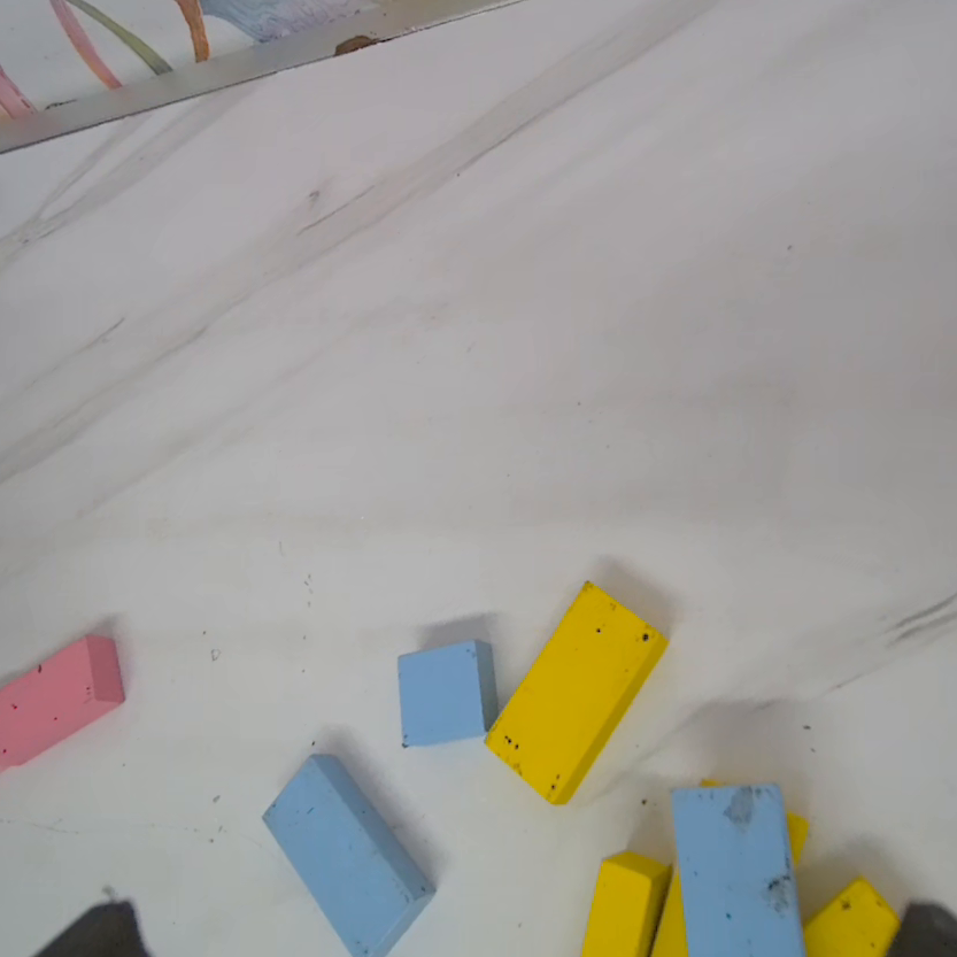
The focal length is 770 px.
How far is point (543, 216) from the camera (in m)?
0.316
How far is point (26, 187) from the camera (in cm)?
45.4
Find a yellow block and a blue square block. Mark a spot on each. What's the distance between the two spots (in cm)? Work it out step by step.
Yellow block: pixel (561, 716), depth ≈ 24.4 cm
Blue square block: pixel (446, 678), depth ≈ 26.2 cm
Offset in the image plane ≈ 3.9 cm
Depth offset = 26.2 - 24.4 = 1.8 cm
Total distance = √(offset in the image plane² + depth offset²) = √(3.9² + 1.8²) = 4.3 cm
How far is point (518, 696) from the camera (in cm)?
25.1
